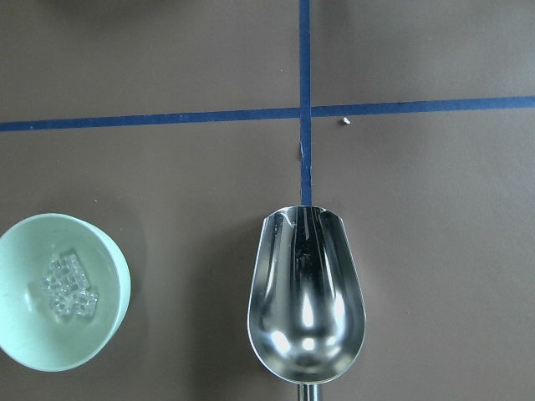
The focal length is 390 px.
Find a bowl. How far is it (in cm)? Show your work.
Pixel: (22, 333)
Edge pixels: (65, 215), (65, 370)
Span in pixels = 370 - 215 = 155 px
Physical span ≈ 13.4 cm
Depth = focal length × physical span / span in pixels = 390 × 13.4 / 155 = 33.7 cm
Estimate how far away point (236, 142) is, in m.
0.38
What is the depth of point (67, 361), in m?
0.34
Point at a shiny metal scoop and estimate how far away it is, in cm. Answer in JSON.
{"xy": [305, 309], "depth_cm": 32.9}
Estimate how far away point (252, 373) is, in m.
0.36
